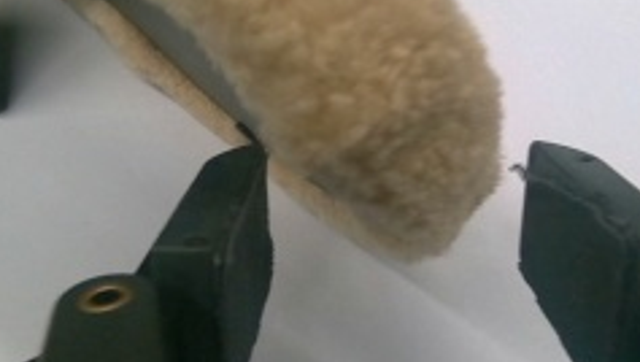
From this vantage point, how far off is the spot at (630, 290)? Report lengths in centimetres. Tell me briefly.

7.1 cm or so.

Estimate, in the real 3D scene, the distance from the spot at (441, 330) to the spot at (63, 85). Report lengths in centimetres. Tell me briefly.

approx 13.9 cm

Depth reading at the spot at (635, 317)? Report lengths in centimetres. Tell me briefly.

Somewhere near 7.2 cm.

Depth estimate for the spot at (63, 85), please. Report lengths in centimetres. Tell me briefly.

Looks like 19.0 cm.

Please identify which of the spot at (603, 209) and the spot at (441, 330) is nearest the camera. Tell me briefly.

That's the spot at (603, 209).

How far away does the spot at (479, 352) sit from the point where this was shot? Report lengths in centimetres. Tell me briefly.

16.3 cm or so.

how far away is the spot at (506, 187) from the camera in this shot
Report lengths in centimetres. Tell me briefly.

I'd say 18.6 cm.

